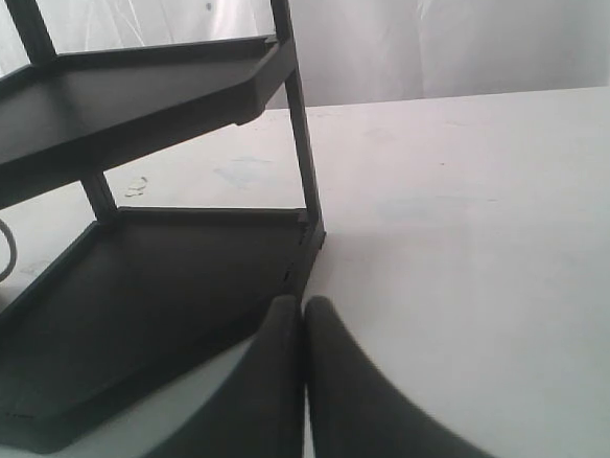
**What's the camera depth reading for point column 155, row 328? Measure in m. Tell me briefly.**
0.373 metres, roughly.

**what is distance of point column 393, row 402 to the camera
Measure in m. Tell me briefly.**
About 0.076 metres from the camera.

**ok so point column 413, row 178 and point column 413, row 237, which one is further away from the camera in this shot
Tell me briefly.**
Point column 413, row 178, I'd say.

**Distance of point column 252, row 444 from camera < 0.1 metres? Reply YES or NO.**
YES.

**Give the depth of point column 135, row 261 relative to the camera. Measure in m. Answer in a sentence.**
It's roughly 0.445 metres from the lens.

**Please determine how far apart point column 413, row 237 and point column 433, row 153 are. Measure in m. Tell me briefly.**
Estimated: 0.150 metres.

